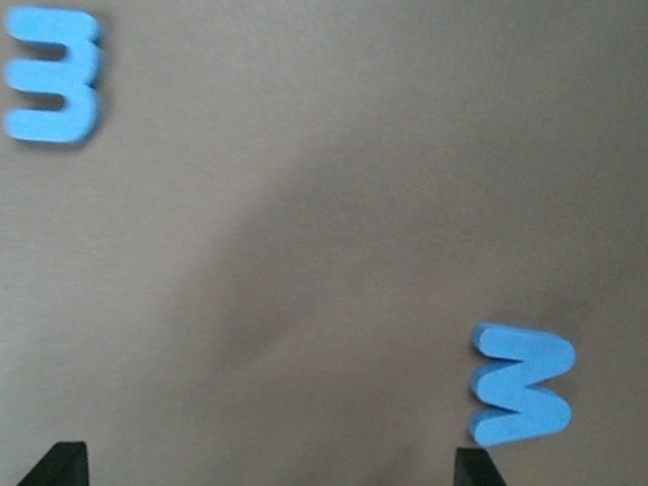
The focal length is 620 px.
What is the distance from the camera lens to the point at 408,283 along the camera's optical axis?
19.8 cm

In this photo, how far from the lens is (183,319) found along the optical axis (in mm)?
192

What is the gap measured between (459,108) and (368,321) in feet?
0.24

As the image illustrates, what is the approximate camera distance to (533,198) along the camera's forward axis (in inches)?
7.80

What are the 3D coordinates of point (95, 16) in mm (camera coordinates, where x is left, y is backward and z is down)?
(66, -178, -66)

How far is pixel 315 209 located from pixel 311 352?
4.5 cm

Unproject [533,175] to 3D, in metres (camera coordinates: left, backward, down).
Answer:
(-0.066, -0.197, -0.021)

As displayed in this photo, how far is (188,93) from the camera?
0.603ft

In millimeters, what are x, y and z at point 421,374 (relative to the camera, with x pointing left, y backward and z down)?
(-31, -202, 43)

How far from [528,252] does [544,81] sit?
0.05 meters

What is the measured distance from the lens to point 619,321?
20.6 cm

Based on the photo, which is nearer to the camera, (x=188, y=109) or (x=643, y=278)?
(x=188, y=109)

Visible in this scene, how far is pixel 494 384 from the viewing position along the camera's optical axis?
0.20m

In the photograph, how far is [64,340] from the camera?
18.9cm

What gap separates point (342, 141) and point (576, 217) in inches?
3.12

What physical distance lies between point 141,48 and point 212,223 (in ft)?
0.18

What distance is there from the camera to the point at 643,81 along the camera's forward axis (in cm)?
19.7

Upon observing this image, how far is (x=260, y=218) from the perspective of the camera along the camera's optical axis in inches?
7.50

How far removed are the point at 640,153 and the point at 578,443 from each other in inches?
3.86
